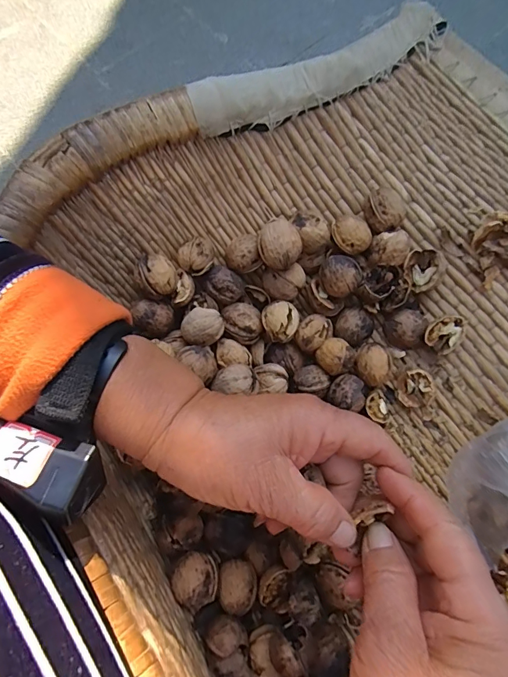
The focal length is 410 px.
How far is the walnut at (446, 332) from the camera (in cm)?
31.6
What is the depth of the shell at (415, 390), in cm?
31.8
